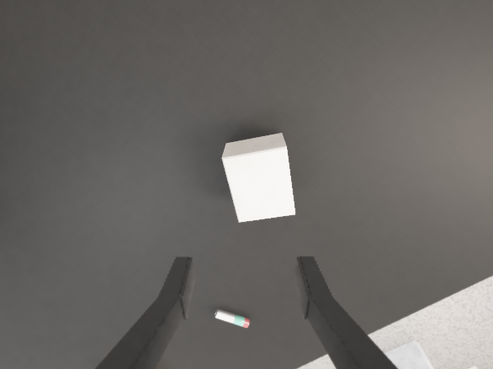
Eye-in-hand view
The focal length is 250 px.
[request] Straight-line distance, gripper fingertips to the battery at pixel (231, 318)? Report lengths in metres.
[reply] 0.23 m
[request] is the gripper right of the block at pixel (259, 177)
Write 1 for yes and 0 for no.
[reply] 0
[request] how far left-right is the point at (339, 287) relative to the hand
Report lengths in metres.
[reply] right: 0.11 m
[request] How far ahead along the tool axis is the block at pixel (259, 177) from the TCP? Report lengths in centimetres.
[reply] 8 cm
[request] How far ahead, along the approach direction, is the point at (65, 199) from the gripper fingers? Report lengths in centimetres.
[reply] 12 cm
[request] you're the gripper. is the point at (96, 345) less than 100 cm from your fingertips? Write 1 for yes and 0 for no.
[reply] 1
